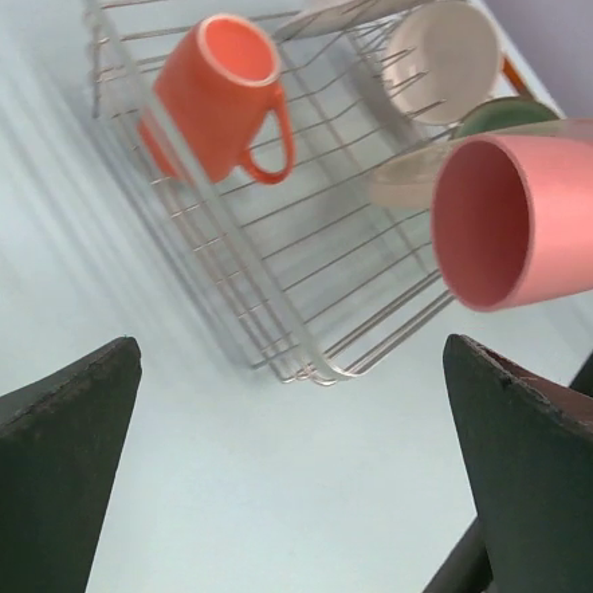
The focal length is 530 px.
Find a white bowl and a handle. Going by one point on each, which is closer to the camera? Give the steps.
White bowl: pixel (443, 59), depth: about 52.4 cm
Handle: pixel (287, 133), depth: about 37.1 cm
Comparison: 37.1 < 52.4
Closer to the camera: handle
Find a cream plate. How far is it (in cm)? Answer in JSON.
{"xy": [400, 177], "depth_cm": 41.0}
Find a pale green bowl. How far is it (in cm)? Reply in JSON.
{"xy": [507, 113], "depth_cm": 50.6}
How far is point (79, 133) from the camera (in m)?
0.397
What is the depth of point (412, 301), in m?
0.502
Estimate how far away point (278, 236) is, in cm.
45.2
